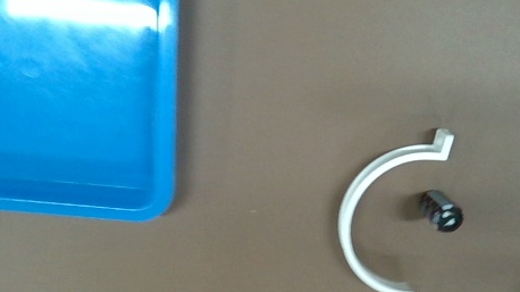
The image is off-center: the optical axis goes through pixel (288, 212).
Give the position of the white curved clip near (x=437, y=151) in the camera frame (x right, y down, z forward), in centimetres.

(14.4, -5.9, 42.3)

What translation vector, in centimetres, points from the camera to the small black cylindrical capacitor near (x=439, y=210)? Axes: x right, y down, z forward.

(14.4, -0.2, 41.7)

